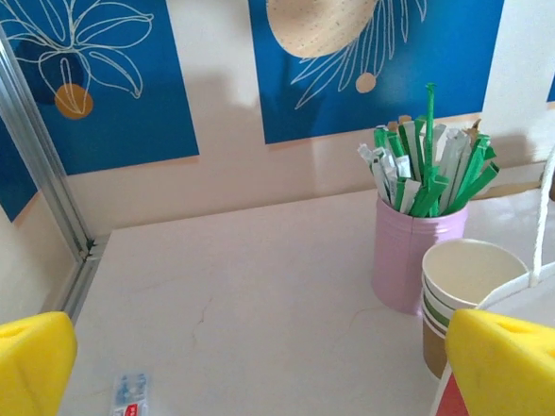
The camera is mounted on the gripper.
How far do I shift left or right to line up with the cup at (405, 237)? Tell me briefly. Answer: 6.7 inches to the right, more or less.
What is the lateral distance, with direction, from the gripper tips to the small packet at (130, 400)? Tell me briefly. Answer: My estimate is 5.6 inches to the left.
